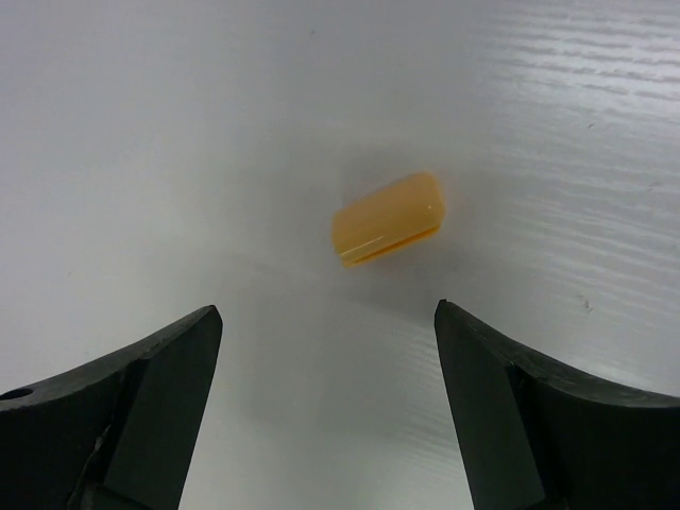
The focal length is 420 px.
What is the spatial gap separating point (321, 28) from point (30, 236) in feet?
0.63

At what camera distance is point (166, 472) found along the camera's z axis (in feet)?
0.34

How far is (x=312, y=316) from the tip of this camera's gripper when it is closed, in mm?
35

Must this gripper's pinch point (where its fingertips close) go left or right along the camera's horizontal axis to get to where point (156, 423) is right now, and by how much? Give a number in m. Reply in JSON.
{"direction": "left", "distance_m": 0.038}

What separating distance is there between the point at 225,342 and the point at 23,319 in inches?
5.48

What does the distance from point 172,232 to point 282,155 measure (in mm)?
68

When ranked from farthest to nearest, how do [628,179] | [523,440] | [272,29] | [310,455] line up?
[310,455]
[272,29]
[628,179]
[523,440]

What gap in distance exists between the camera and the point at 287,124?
0.542 ft

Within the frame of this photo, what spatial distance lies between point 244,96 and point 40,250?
15.1 cm

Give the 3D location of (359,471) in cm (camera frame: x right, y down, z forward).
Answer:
(0.8, 10.0, 19.6)

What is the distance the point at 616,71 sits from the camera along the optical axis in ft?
0.42

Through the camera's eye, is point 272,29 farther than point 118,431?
Yes

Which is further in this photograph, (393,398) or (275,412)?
(275,412)

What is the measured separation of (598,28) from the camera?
0.13 meters

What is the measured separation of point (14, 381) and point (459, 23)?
318 millimetres

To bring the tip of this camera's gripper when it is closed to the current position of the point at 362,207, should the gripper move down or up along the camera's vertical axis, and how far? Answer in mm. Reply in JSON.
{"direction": "up", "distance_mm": 38}

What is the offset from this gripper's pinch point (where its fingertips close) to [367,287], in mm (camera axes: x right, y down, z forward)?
(15, -7, 23)

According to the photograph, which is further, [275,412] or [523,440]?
[275,412]

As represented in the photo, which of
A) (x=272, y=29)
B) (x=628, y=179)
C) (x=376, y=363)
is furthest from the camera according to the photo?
(x=376, y=363)

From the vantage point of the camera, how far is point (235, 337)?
0.20 meters

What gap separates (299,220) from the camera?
0.17 m

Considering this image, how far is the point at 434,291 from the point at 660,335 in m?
0.08

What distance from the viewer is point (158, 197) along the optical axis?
0.19 meters

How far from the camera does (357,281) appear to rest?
172 millimetres

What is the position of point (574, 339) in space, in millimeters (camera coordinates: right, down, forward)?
(84, 30, 151)

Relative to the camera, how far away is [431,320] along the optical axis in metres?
0.17

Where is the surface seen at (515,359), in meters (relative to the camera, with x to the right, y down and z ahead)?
(0.038, 0.022, 0.092)
